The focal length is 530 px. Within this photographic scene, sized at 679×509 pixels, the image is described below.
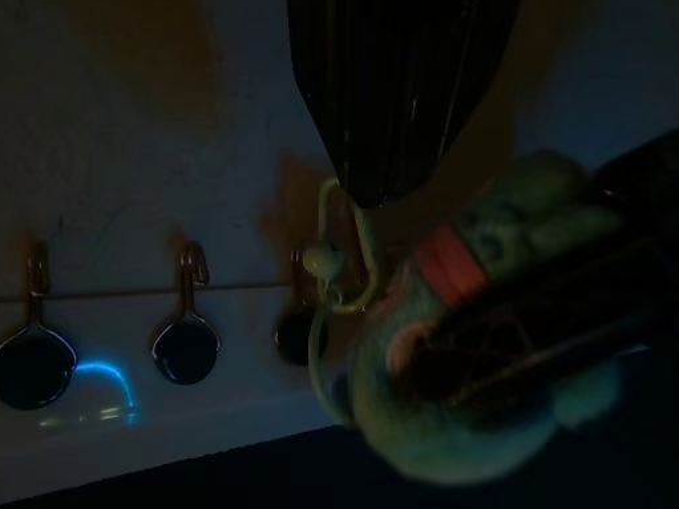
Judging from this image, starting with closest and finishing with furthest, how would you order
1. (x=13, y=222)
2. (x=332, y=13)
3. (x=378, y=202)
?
(x=332, y=13), (x=378, y=202), (x=13, y=222)

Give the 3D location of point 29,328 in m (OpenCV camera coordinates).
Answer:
(-0.098, 0.024, 0.165)

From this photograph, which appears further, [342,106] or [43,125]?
[43,125]

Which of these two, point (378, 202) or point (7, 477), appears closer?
point (378, 202)

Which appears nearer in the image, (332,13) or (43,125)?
(332,13)

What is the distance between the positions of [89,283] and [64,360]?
0.086 ft

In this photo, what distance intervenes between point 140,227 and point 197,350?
49 millimetres

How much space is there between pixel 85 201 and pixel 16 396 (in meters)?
0.07

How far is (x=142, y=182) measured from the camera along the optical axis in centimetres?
18.4

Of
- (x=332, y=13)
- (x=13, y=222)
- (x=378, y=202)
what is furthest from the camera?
(x=13, y=222)

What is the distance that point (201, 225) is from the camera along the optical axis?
0.640 feet

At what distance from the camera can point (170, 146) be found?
0.620ft

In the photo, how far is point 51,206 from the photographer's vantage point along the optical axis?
6.64 inches

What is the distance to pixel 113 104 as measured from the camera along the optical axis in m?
0.18

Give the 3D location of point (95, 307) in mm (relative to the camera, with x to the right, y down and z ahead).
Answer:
(-82, 18, 176)

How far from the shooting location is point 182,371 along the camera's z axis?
191mm

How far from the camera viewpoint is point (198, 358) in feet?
0.64

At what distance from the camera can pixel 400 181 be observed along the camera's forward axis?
9.5 cm

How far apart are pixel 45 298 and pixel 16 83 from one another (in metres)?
0.07

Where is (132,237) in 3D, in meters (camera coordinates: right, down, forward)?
(-0.072, -0.006, 0.182)

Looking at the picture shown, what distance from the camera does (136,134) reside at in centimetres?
18.2

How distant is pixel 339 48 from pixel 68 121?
0.13 meters
